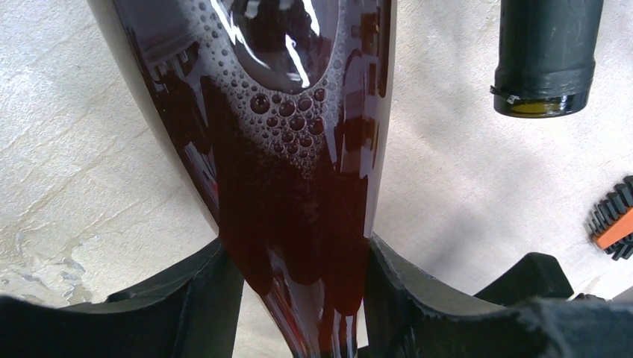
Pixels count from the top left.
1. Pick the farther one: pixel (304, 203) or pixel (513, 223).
pixel (513, 223)
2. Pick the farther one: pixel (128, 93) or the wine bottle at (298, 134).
pixel (128, 93)
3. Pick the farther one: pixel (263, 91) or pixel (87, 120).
pixel (87, 120)
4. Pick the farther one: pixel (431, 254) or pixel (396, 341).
pixel (431, 254)
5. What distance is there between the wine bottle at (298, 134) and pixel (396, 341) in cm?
5.5 centimeters
